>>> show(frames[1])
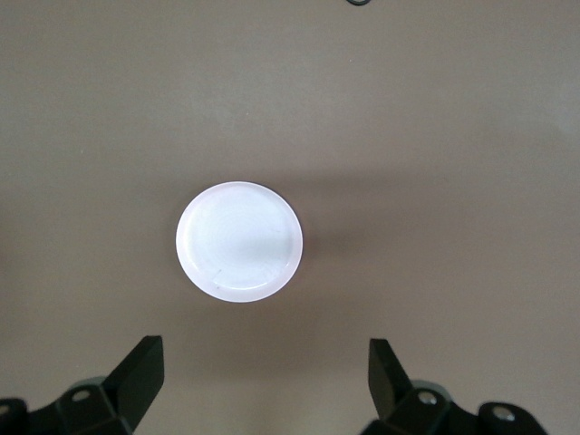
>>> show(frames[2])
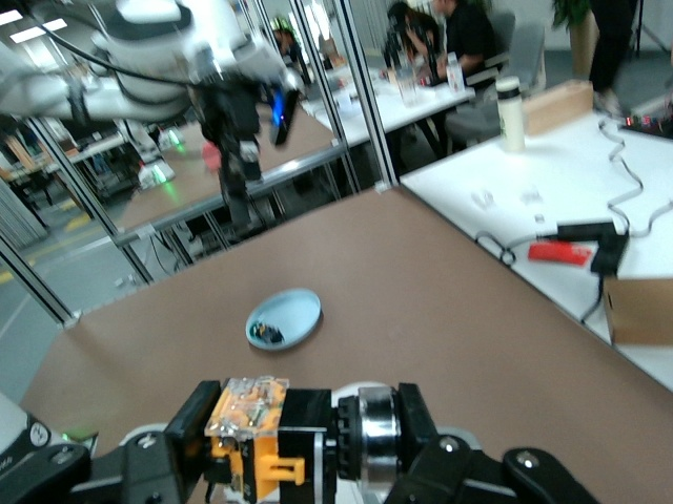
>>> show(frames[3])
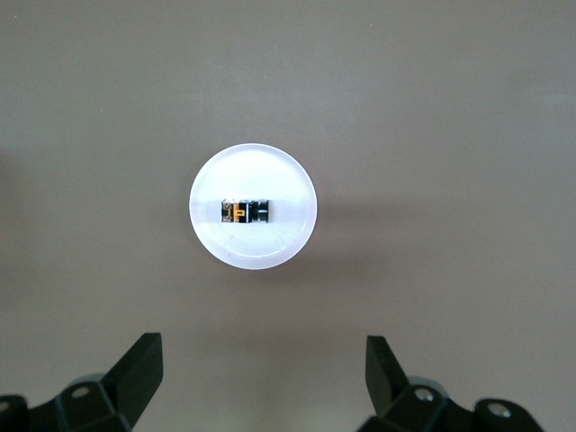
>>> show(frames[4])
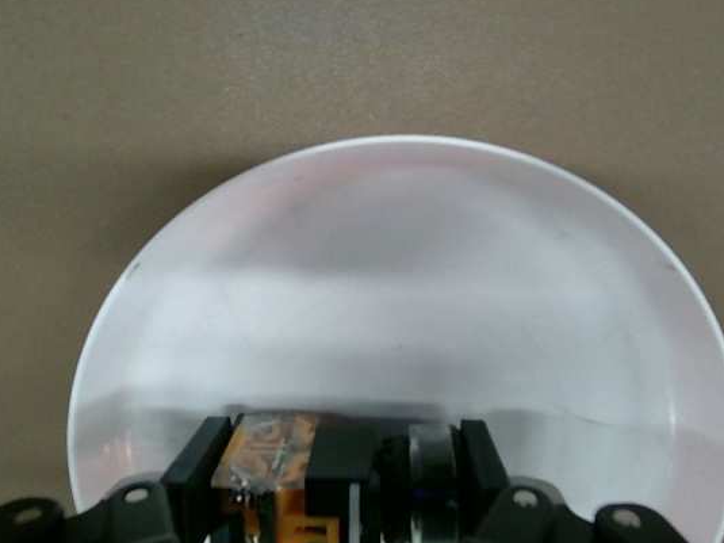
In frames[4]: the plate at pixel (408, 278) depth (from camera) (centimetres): 15.1
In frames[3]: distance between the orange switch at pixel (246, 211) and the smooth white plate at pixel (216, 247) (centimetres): 8.3
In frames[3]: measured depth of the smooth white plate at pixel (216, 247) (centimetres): 52.8
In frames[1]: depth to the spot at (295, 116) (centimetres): 49.9
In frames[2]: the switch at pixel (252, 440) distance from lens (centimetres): 12.5
